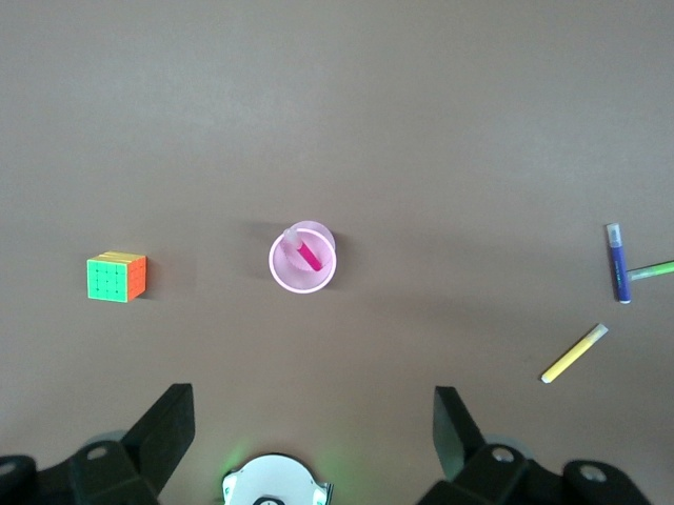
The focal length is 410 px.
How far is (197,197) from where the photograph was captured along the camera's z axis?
62.7 centimetres

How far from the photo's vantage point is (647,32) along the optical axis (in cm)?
56.2

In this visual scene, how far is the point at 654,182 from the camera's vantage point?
1.992ft

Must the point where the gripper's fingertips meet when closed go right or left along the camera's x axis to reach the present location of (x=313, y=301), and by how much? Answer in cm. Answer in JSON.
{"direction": "left", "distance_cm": 3.3}

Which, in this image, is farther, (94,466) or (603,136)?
(603,136)

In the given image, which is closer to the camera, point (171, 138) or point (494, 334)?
point (171, 138)

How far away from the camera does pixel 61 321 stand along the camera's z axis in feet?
2.22

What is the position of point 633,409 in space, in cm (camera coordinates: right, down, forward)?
(50.0, 26.1, 68.9)

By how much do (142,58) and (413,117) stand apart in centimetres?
40.1

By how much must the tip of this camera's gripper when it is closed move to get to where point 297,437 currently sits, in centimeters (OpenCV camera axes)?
(-6.4, 25.5, 55.0)

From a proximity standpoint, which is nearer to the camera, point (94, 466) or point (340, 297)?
point (94, 466)

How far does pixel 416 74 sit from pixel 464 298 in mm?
347

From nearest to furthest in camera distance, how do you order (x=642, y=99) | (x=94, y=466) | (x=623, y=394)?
(x=94, y=466) → (x=642, y=99) → (x=623, y=394)

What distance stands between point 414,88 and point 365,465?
0.63 metres

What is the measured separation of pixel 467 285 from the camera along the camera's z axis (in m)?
0.65

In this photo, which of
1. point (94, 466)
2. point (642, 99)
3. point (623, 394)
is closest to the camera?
point (94, 466)

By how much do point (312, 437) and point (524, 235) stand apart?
49.2 cm

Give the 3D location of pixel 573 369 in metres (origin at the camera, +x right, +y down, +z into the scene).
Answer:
(0.389, 0.188, 0.675)

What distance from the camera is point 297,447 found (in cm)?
71.9

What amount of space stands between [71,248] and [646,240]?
0.91 metres

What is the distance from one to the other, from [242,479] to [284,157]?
21.95 inches

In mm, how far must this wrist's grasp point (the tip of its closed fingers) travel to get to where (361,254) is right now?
483

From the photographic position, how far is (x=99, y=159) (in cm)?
61.7

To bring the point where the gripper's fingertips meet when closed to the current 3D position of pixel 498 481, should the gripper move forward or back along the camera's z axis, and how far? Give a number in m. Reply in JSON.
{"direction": "back", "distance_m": 0.070}

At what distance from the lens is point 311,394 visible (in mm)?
696

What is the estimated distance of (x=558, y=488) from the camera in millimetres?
98

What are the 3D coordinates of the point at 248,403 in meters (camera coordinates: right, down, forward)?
(-0.159, 0.253, 0.703)
